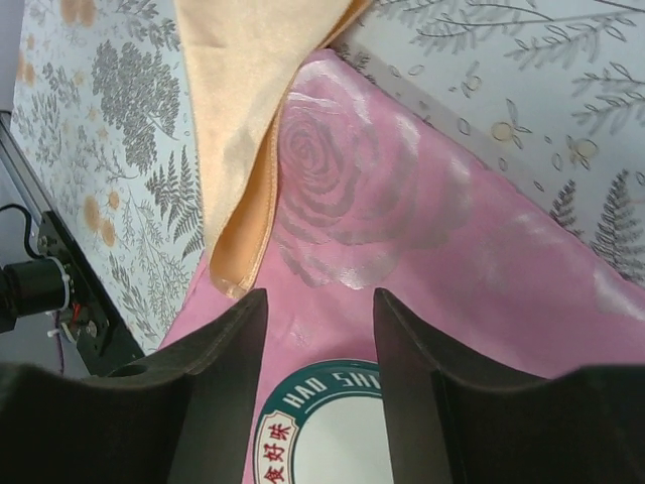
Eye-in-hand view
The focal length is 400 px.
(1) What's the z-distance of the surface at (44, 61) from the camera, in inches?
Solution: 18.2 in
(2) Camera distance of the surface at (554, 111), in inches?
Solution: 6.5 in
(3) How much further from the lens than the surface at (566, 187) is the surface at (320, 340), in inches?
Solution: 3.2 in
